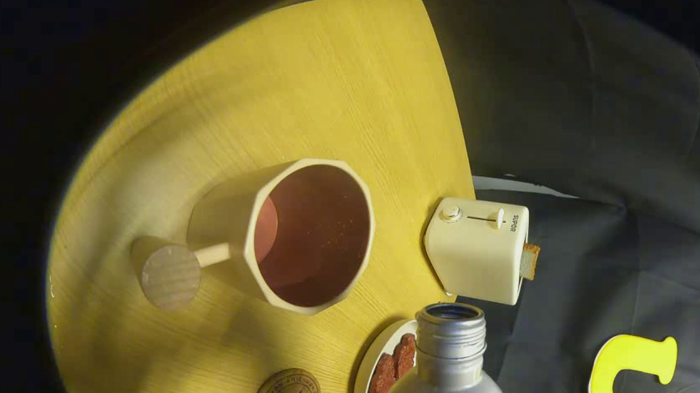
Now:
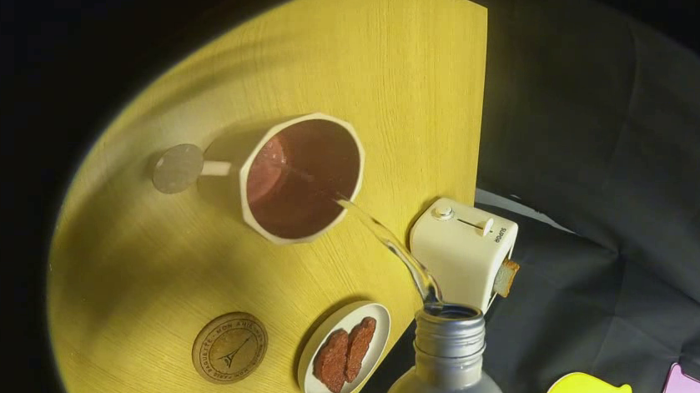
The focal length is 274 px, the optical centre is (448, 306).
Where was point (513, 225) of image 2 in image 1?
[523, 210]
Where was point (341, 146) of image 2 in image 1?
[341, 187]
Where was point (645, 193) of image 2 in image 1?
[634, 146]
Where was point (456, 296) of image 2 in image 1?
[484, 292]
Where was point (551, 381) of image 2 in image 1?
[596, 349]
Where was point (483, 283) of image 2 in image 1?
[510, 274]
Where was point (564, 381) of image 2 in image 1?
[608, 347]
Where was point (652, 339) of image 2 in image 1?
[682, 285]
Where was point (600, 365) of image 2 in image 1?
[639, 323]
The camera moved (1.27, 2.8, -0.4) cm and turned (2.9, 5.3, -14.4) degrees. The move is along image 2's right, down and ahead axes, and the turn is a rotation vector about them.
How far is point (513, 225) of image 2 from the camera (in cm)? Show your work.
In image 1: (523, 210)
Lens distortion: too large to triangulate
Depth ≈ 43.2 cm
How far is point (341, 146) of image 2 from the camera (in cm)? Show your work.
In image 1: (341, 187)
Lens distortion: too large to triangulate
Depth ≈ 12.4 cm
